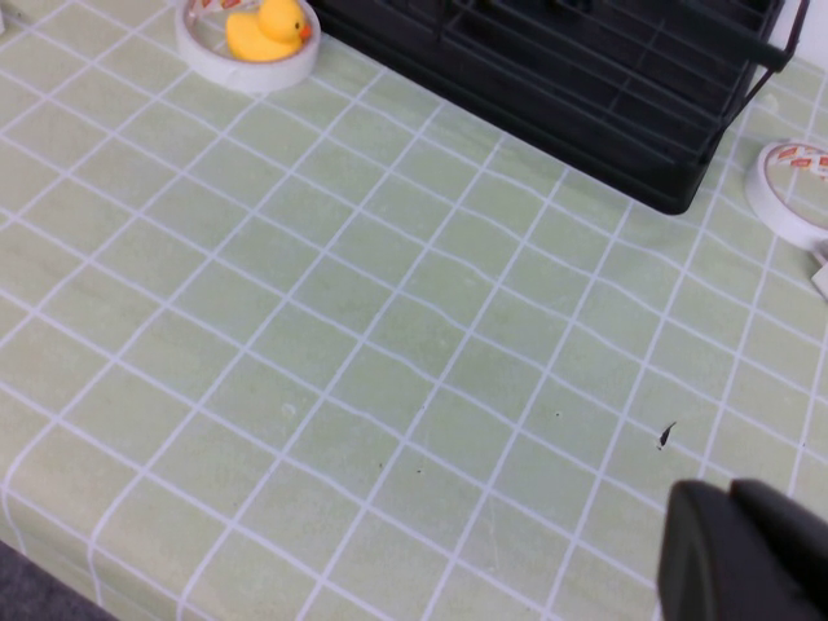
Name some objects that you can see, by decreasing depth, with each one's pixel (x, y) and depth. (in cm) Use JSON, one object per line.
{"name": "black dish rack", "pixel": [639, 97], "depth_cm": 52.7}
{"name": "white tape roll", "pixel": [767, 203], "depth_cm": 52.5}
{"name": "yellow rubber duck", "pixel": [278, 30], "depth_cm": 49.4}
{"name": "white tape roll", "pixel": [254, 78], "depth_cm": 49.2}

